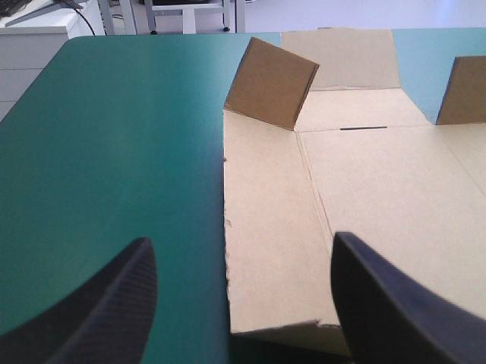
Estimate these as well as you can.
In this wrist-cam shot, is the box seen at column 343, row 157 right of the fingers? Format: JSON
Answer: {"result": true}
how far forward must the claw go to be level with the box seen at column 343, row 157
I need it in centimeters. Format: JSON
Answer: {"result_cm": 30.7}
